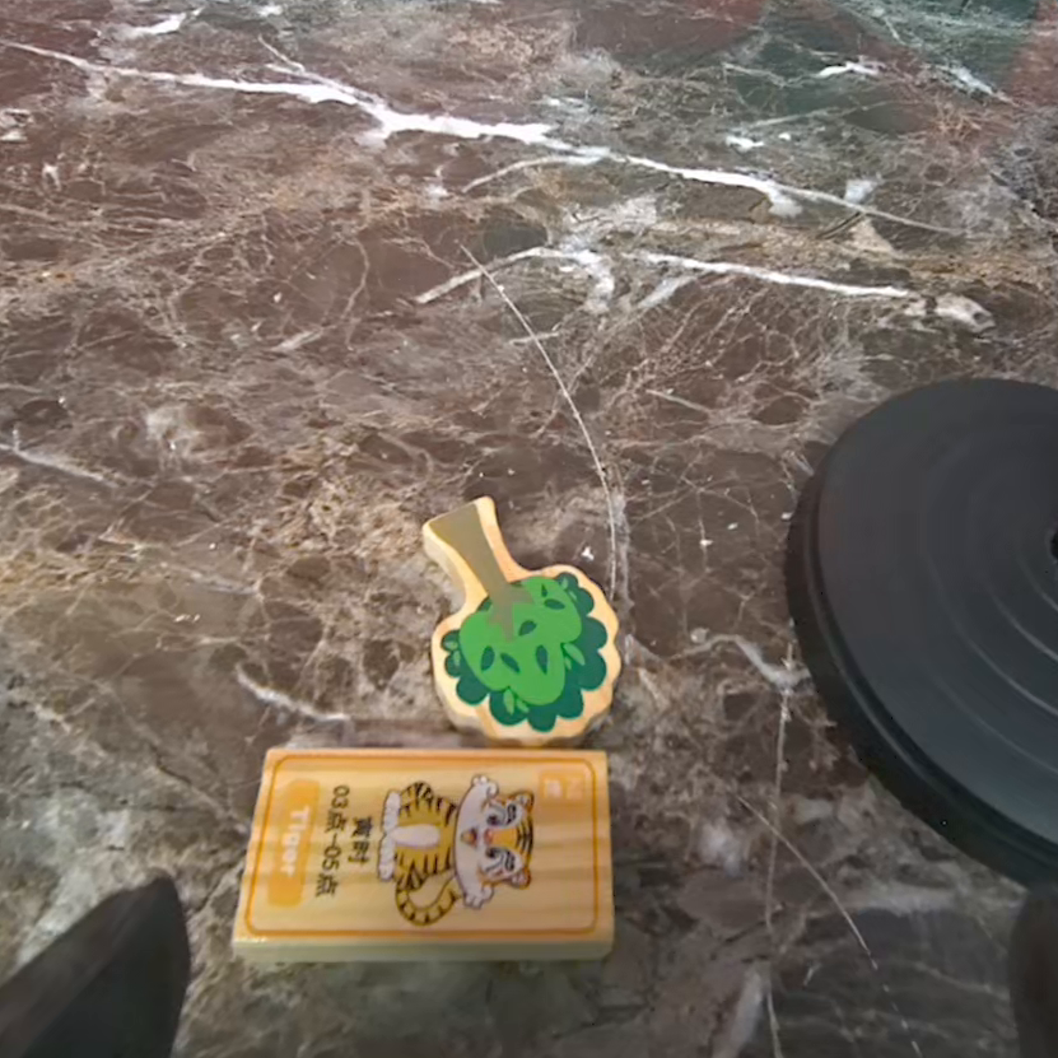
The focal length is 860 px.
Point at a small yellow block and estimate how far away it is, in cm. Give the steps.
Pixel: (418, 853)
Opposite edges: (248, 855), (609, 853)
Size in the image = √((609 - 248)² + (855 - 853)²) = 361 px
True size ≈ 6.0 cm
Distance from the camera = focal length · true size / size in the image = 860 · 6.0 / 361 = 14.3 cm
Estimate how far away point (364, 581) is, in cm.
18.9
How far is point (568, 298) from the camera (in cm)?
24.7
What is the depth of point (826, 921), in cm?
15.8
